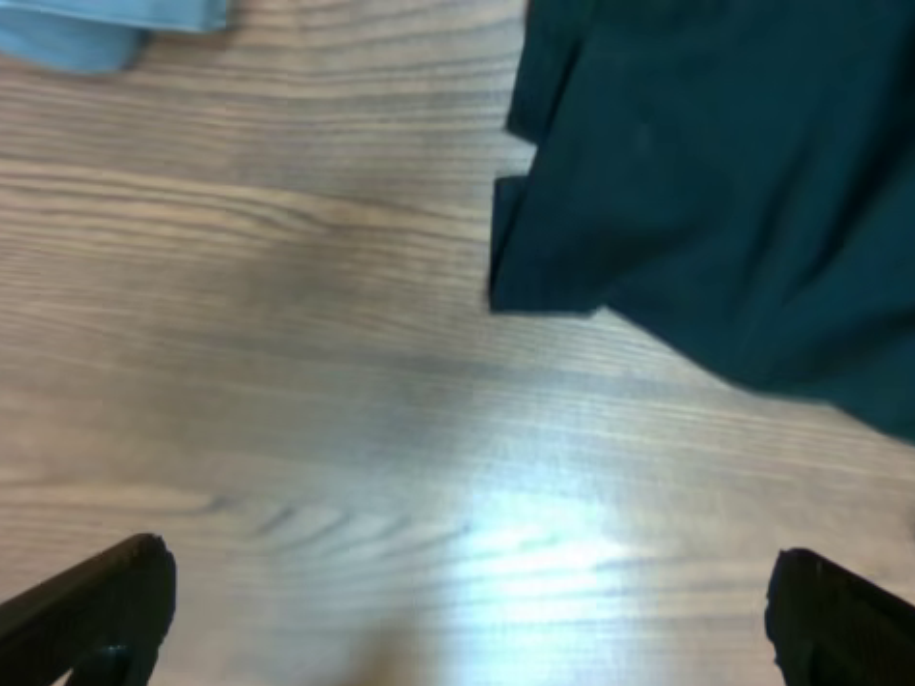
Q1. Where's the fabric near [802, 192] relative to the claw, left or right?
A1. I'm going with right.

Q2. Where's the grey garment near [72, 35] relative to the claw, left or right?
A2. I'm going with left.

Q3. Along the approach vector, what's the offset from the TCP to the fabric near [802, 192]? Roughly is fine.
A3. 0.22 metres.

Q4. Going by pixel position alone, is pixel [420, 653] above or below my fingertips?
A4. In the photo, pixel [420, 653] is below the fingertips.

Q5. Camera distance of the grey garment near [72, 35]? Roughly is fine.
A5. 0.24 metres or so.

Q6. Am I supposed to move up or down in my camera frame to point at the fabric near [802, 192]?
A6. Direction: up.

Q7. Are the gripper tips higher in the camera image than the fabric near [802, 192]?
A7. No.

